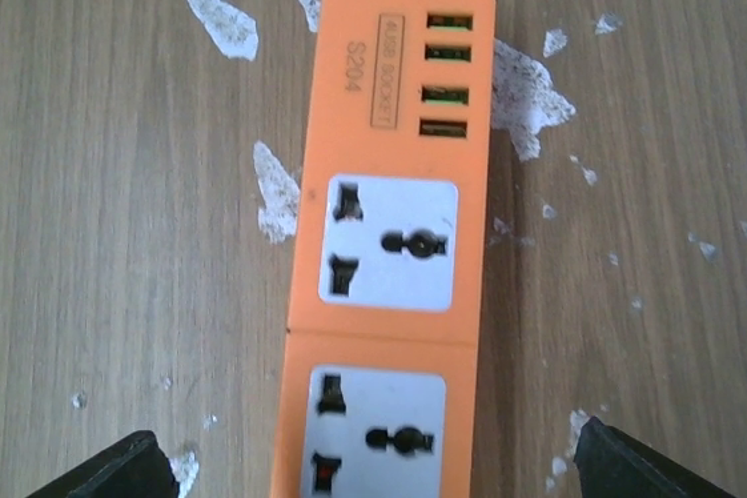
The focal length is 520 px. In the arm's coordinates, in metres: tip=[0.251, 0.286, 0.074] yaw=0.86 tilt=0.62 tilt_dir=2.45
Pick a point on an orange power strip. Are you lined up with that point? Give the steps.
Orange power strip: at (374, 430)
Spot straight below the gripper: (377, 435)
Gap right in the picture ≈ -0.001 m
Gap up in the picture ≈ 0.001 m
Picture right, in the arm's axes = (cos(yaw), sin(yaw)) = (cos(0.86), sin(0.86)) = (0.652, 0.758)
Picture up, in the arm's axes = (-sin(yaw), cos(yaw)) = (-0.758, 0.652)
Move = gap right · picture right + gap up · picture up = -0.001 · (0.652, 0.758) + 0.001 · (-0.758, 0.652) = (-0.001, 0.000) m
Goal = tip + move = (0.251, 0.286) + (-0.001, 0.000) = (0.250, 0.286) m
Distance to move = √((-0.001)² + 0.000²) = 0.001 m
Lined up (within 0.02 m)? 0.001 < 0.02, so yes
